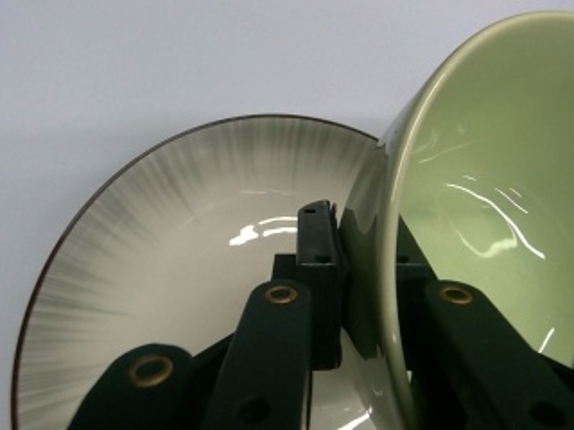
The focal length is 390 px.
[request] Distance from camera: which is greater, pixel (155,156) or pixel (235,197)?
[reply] pixel (235,197)
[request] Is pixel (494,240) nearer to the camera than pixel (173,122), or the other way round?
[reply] pixel (494,240)
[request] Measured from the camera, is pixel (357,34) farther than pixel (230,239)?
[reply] yes
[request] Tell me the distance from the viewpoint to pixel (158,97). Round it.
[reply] 19cm
